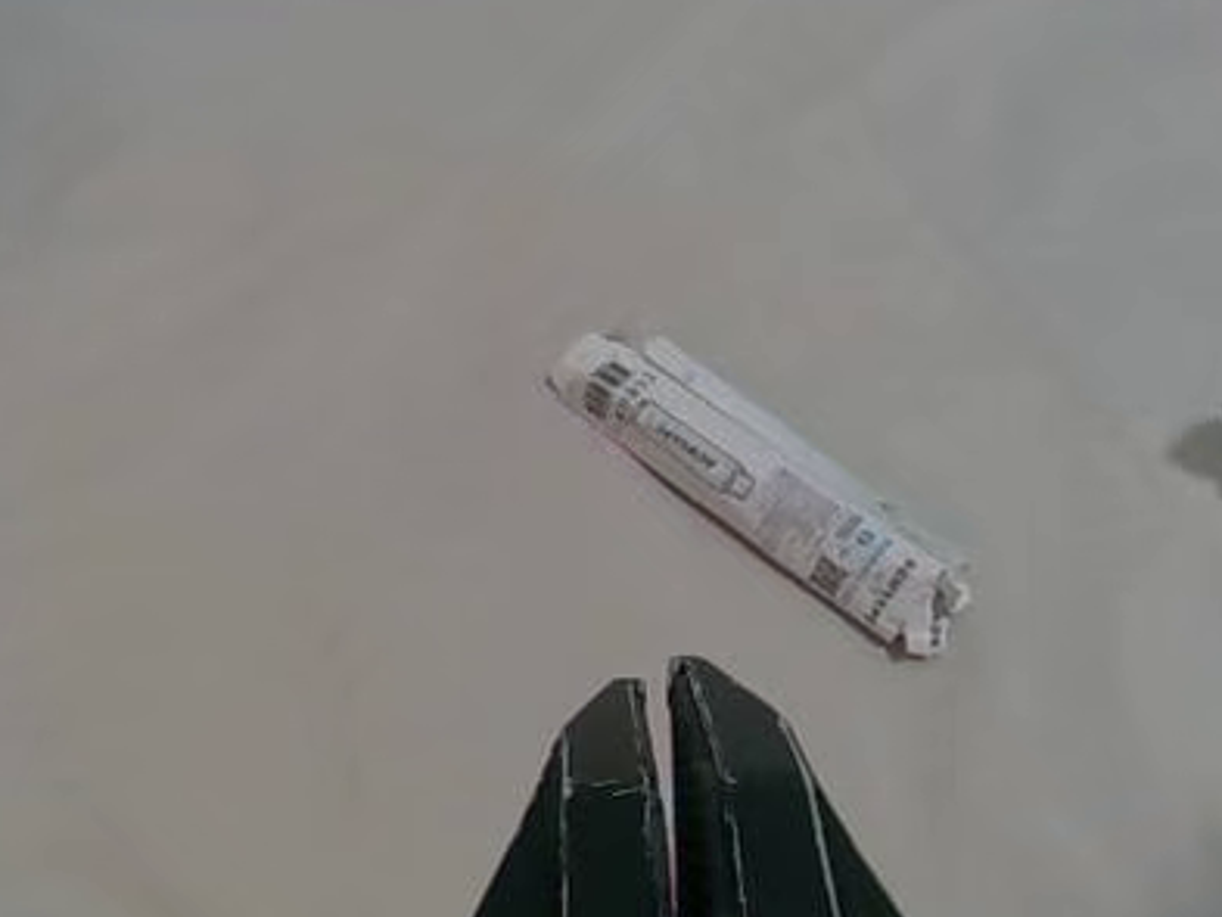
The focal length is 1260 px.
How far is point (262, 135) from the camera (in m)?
0.507
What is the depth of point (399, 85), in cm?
52.3
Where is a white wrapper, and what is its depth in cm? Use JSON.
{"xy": [651, 396], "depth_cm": 39.5}
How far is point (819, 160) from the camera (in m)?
0.480
